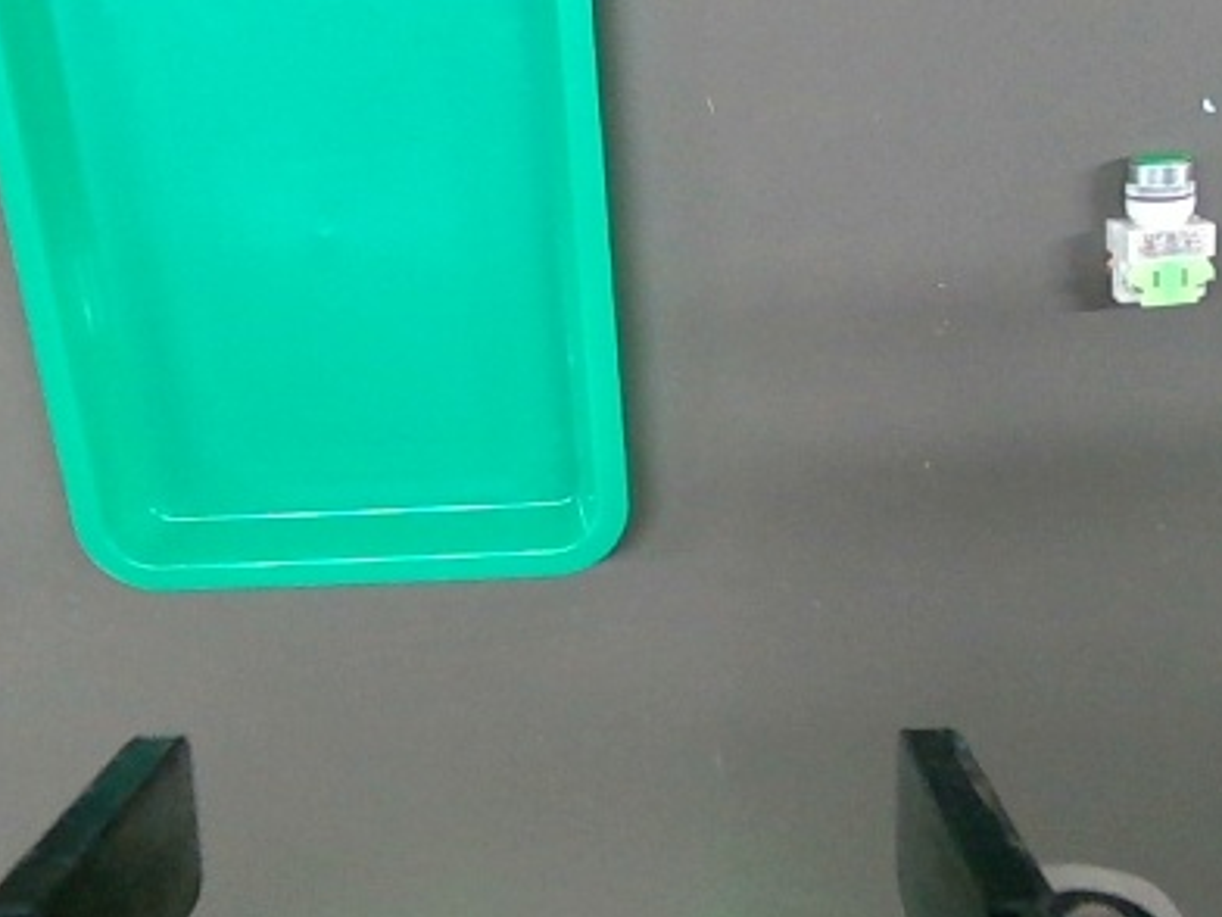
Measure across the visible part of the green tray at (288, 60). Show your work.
Actual size ≈ 26.5 cm
Opposite edges: (11, 231), (602, 187)
Size in the image = sqrt((602 - 11)^2 + (231 - 187)^2) = 593 px
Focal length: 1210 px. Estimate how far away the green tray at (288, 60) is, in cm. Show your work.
Depth = focal length * actual size / size in the image = 1210 * 26.5 / 593 = 54.1 cm
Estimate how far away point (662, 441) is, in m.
0.578
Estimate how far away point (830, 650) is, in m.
0.608
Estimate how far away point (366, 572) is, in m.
0.582
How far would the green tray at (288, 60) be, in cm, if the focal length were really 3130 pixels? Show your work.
Depth = focal length * actual size / size in the image = 3130 * 26.5 / 593 = 139.9 cm
